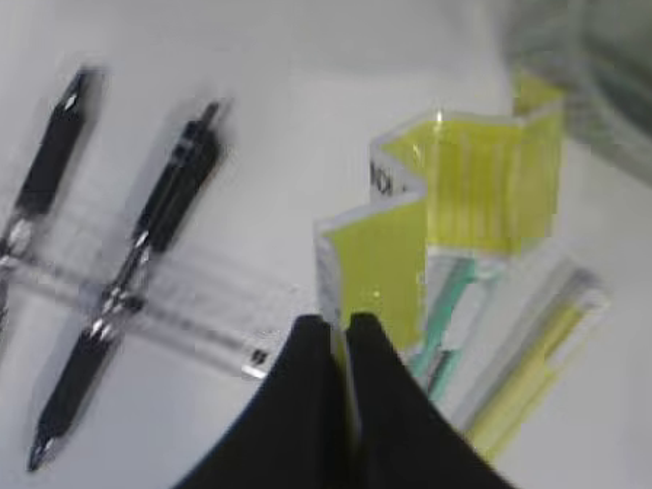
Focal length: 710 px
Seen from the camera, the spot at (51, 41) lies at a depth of 0.256 meters.
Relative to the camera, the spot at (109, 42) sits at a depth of 0.258 meters.
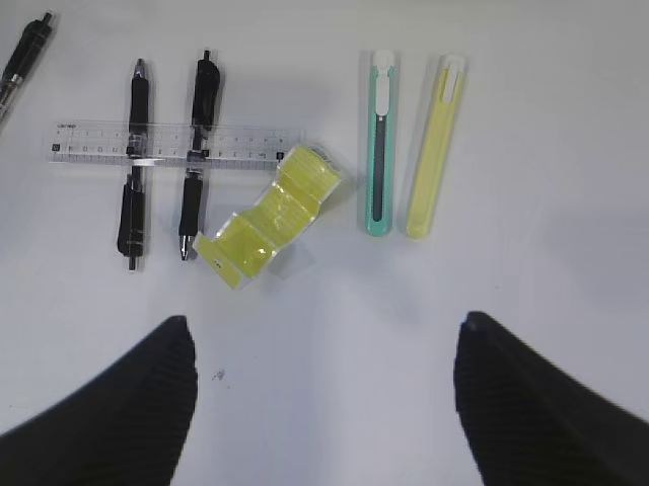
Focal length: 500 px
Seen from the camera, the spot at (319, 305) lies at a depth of 0.322 meters.
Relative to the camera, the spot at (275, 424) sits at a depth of 0.310 meters.
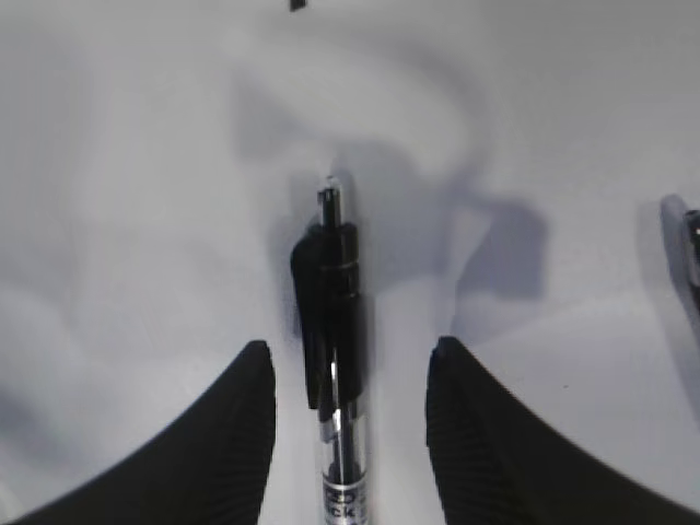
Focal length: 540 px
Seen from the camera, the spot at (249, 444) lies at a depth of 0.094 meters.
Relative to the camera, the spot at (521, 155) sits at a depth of 0.120 meters.
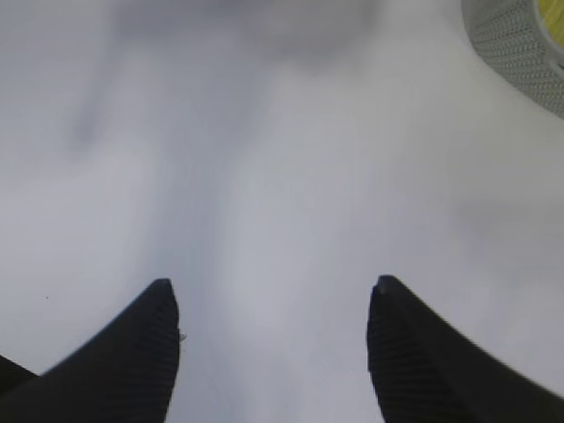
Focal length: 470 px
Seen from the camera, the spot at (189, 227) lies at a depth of 0.323 meters.
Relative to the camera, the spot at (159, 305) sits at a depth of 0.101 meters.
